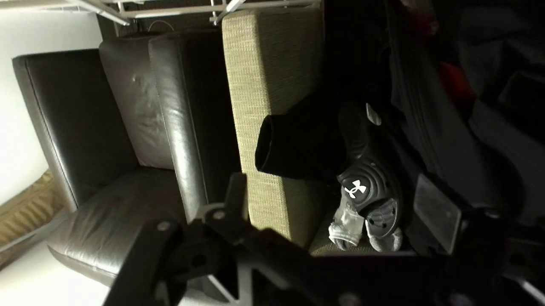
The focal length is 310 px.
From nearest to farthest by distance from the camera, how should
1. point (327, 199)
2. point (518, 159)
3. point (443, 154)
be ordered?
point (518, 159)
point (443, 154)
point (327, 199)

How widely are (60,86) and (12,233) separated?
60.7 centimetres

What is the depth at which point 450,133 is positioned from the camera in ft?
1.558

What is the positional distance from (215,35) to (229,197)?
72.5 centimetres

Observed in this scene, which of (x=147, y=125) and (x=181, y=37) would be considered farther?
(x=147, y=125)

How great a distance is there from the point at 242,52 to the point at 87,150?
908 millimetres

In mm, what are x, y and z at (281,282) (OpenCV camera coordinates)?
(2, 33, 80)

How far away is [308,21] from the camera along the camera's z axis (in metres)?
0.696

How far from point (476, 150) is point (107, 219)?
1.077 metres

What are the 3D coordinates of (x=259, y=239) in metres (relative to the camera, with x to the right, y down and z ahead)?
(-0.005, 0.026, 0.094)

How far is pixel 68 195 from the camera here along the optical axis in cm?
119.8

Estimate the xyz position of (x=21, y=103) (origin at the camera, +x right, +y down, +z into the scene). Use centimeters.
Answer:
(-102.2, -20.0, 126.2)

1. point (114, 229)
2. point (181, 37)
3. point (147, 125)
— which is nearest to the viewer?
point (181, 37)

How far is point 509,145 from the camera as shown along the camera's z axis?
0.415 meters

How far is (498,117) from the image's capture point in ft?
1.359

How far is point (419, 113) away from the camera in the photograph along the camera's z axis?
0.502 meters

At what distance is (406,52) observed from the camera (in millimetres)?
517

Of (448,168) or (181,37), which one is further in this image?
(181,37)

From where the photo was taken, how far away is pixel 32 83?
3.471ft

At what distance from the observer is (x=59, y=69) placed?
43.88 inches

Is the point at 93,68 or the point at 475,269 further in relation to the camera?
the point at 93,68

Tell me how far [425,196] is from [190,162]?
0.707 metres

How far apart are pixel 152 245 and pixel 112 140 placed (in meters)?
1.335
